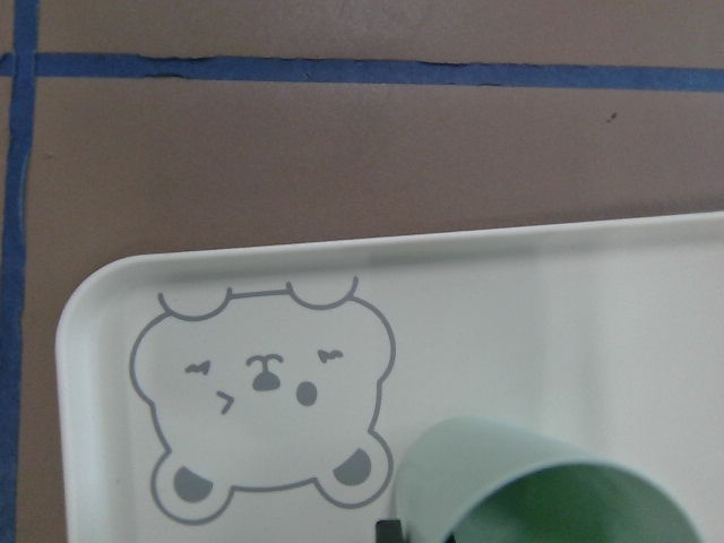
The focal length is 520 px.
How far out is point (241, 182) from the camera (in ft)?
0.69

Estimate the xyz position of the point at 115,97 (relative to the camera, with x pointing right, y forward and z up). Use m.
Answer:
(-0.099, 0.209, 0.069)

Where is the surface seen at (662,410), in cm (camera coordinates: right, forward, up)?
(12.3, 21.4, -5.8)

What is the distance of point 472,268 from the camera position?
21.3 cm

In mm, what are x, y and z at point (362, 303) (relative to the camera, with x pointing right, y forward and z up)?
(0, 210, -14)

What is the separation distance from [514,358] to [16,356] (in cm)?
19.6

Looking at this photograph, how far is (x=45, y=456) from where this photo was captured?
0.658 ft

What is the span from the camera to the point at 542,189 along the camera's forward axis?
0.711 ft

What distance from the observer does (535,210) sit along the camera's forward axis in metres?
0.22

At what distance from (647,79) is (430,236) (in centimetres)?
11.7

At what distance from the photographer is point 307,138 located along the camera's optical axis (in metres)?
0.21

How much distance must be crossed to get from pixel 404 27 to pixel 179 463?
0.646ft

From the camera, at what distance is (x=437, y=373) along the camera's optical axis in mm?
210

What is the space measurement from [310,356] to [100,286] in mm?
84

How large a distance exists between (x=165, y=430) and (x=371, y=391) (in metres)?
0.08

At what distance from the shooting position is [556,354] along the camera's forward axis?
213mm

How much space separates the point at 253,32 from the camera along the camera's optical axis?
213mm

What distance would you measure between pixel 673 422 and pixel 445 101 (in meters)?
0.16
